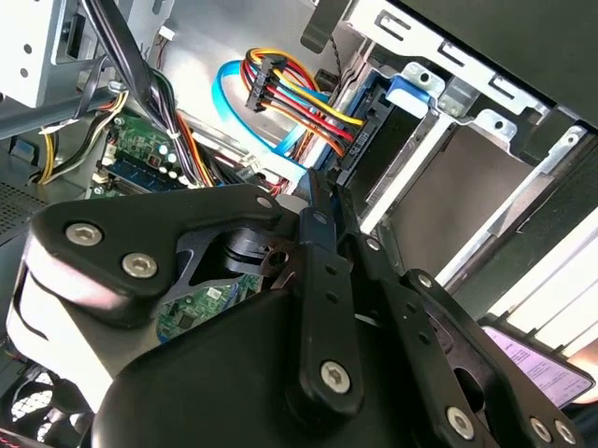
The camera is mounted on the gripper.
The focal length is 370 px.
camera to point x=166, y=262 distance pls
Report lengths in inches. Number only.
2.9
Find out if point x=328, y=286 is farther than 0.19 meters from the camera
no
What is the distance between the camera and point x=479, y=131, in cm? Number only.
16.3
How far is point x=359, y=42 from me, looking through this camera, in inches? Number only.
10.8
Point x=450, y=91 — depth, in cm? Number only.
14.6
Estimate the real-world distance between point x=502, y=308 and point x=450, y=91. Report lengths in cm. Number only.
30.9
